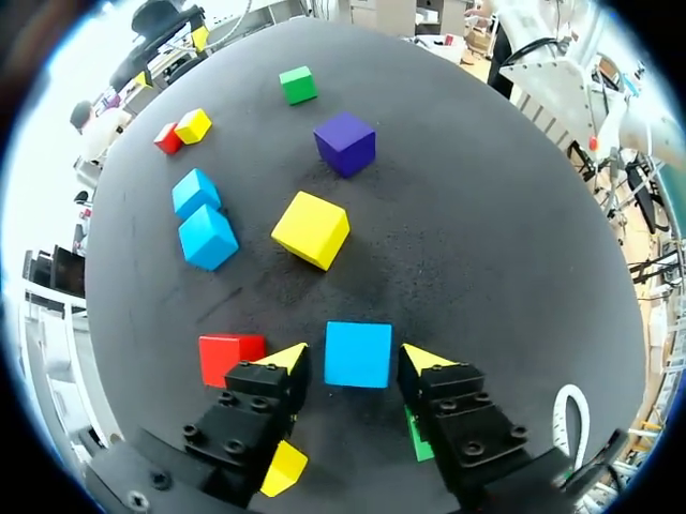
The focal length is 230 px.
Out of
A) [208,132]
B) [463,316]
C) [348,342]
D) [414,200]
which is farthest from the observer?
[208,132]

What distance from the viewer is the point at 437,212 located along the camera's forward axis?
0.143 metres

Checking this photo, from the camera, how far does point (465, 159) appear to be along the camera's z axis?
15.3 centimetres

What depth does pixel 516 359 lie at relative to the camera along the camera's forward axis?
0.366 feet

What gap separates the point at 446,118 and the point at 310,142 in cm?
12.8

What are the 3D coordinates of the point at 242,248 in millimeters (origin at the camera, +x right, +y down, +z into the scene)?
(-79, -9, 148)

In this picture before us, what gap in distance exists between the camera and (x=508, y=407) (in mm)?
103

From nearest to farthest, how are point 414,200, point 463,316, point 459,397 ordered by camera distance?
point 459,397 < point 463,316 < point 414,200

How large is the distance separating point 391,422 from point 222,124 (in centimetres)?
32.4

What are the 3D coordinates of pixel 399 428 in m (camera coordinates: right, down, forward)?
(0.028, 0.103, 0.109)

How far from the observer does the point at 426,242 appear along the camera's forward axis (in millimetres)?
138

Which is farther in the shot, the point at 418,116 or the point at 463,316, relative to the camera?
the point at 418,116

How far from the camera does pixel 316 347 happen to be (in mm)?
127

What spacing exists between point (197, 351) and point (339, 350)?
0.119 meters

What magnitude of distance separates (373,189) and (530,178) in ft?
0.474

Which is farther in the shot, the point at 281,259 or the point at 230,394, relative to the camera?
the point at 281,259

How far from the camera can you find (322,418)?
11.5 centimetres

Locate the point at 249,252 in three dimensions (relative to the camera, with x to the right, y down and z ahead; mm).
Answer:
(-73, -7, 147)

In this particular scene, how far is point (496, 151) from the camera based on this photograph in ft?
0.504

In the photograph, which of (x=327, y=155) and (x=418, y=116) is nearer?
(x=327, y=155)

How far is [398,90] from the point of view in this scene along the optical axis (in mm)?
182

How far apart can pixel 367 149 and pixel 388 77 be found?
0.144 meters

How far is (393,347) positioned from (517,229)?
123 mm
